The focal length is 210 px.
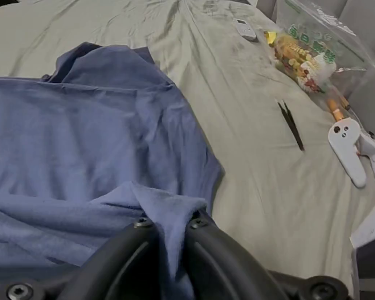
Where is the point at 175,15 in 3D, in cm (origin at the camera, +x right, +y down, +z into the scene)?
(-3.1, -40.8, 53.8)

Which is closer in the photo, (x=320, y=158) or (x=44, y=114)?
(x=44, y=114)

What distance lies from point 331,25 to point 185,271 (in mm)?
396

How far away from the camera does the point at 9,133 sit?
22.8cm

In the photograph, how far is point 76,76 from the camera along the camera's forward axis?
0.29 meters

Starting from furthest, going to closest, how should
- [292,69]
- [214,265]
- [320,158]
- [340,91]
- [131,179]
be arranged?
[292,69], [340,91], [320,158], [131,179], [214,265]

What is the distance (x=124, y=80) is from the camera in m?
0.31

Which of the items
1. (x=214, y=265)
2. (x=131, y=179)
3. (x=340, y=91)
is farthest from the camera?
(x=340, y=91)

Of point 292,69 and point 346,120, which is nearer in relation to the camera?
point 346,120

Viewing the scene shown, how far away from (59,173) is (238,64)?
1.326 ft

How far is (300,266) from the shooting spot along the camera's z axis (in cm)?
20.8

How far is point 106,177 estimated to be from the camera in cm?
23.1

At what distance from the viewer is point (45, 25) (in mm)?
414

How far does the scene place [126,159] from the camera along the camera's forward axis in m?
0.25

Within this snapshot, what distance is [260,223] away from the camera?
0.770 ft

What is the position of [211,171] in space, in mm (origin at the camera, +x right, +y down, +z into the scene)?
(30, 27, 253)

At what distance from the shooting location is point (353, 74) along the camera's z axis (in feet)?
0.92

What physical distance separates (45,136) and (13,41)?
378 mm

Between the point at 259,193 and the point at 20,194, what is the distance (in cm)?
29.9

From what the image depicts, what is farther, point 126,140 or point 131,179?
point 126,140

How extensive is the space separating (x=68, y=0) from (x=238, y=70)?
70.8 centimetres

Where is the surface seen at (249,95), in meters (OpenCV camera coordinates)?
(0.118, -0.100, 0.365)

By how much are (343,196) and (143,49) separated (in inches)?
17.38
